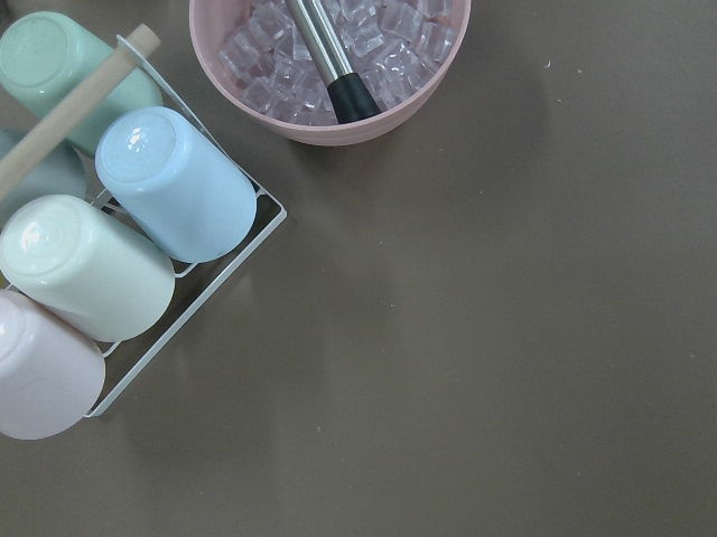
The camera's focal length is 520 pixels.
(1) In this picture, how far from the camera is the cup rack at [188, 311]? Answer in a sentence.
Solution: Relative to the camera, the cup rack at [188, 311] sits at a depth of 0.420 meters.
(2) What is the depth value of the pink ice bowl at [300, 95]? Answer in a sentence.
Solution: The pink ice bowl at [300, 95] is at a depth of 0.403 meters.
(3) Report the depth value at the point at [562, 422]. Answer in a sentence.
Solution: From the viewpoint of this photo, the point at [562, 422] is 0.388 meters away.
